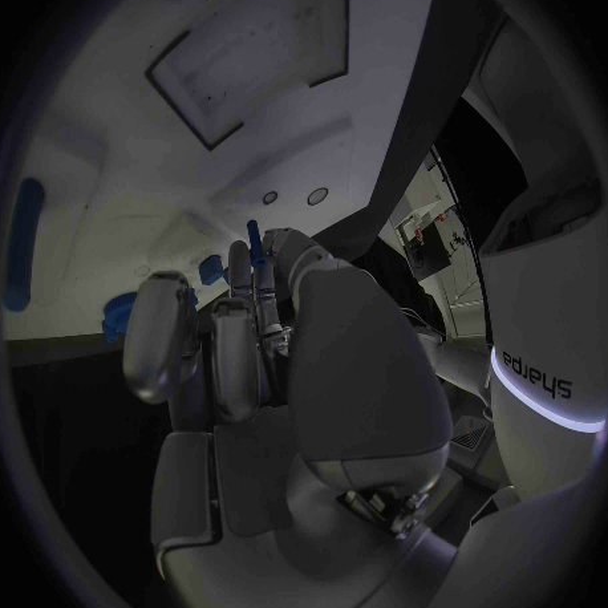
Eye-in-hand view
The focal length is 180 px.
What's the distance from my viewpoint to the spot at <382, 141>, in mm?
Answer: About 126 mm.
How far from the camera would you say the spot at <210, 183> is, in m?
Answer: About 0.095 m.
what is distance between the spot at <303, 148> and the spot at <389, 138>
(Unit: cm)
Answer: About 9.3 cm.
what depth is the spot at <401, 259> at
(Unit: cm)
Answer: About 135.5 cm.
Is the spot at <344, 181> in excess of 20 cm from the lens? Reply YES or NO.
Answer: NO.
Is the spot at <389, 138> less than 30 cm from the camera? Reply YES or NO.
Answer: YES.
